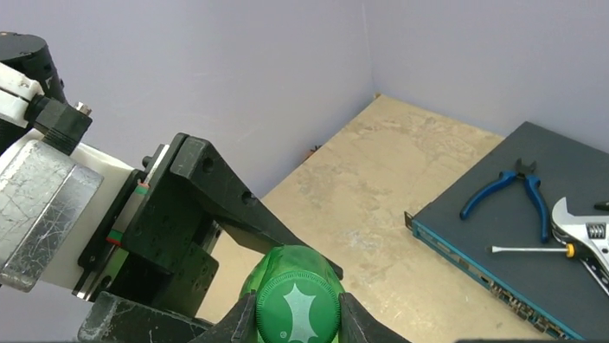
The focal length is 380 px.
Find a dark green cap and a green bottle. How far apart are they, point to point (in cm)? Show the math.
Dark green cap: pixel (297, 307), depth ~ 12.6 cm
Green bottle: pixel (294, 283), depth ~ 12.8 cm
Difference in the image plane ~ 0.8 cm
Depth difference = 12.8 - 12.6 = 0.2 cm
Distance = sqrt(difference in the image plane**2 + depth difference**2) = sqrt(0.8**2 + 0.2**2) = 0.8 cm
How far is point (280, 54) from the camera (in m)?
0.68
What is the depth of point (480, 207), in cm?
57.5
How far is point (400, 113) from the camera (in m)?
0.82
